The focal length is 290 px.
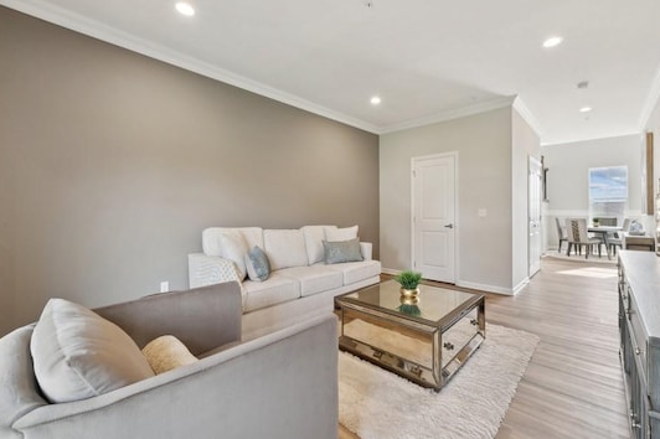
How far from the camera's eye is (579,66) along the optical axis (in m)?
2.92

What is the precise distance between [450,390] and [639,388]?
3.31 feet

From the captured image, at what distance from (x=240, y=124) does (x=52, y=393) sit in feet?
10.3

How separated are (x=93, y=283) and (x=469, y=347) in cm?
311

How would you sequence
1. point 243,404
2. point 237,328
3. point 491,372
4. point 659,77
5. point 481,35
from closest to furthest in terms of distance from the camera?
point 243,404 → point 237,328 → point 491,372 → point 481,35 → point 659,77

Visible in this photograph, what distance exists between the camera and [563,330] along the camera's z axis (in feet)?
8.72

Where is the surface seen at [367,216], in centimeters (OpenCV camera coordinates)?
(69, -6, 514)

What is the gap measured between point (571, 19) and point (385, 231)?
3.71m

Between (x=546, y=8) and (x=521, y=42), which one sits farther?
(x=521, y=42)

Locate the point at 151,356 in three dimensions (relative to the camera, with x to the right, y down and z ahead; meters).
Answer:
(-0.68, 0.52, 1.16)

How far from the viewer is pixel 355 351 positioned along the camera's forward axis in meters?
2.29

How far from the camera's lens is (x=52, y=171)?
7.60 ft

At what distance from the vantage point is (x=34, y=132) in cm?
224

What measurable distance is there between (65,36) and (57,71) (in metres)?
0.30

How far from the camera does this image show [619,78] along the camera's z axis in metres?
3.23

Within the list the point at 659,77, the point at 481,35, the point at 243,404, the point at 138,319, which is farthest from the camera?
the point at 659,77

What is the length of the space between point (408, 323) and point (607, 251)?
6780 millimetres

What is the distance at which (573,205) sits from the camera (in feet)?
23.1

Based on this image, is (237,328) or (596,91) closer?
(237,328)

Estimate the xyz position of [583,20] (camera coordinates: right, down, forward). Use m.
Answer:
(2.05, -1.60, 2.21)

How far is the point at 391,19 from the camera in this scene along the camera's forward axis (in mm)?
2270

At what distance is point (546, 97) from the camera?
3753 mm
